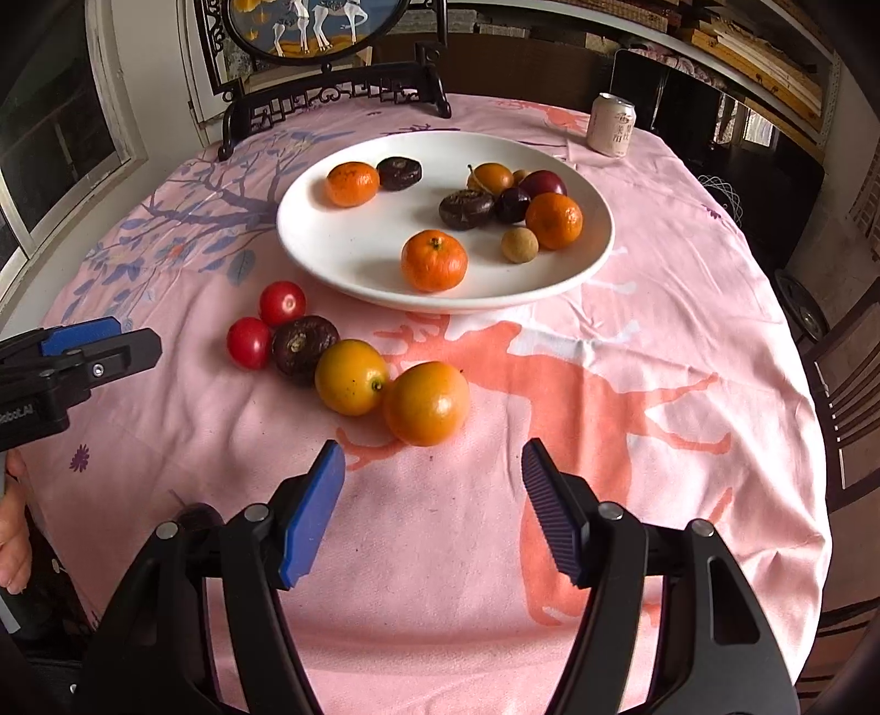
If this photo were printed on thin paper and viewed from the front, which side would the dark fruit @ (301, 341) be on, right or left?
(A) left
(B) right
(A)
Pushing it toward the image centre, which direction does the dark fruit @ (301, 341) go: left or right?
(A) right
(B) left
(A)
